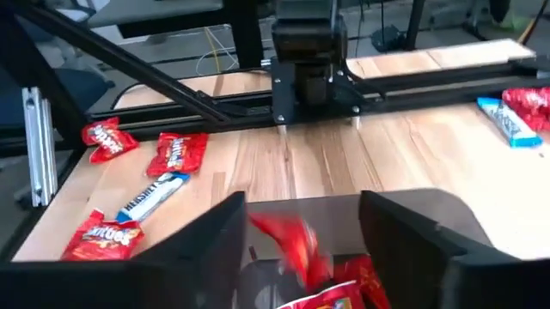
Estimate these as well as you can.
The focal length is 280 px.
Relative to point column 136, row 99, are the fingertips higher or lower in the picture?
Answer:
Lower.
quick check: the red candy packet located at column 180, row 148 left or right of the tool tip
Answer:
Left.
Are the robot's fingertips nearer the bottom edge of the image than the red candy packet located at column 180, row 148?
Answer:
Yes.
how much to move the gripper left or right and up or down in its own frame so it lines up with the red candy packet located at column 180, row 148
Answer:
Left by 5.9in; down by 2.9in.
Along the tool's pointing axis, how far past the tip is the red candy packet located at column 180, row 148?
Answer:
About 10.7in.
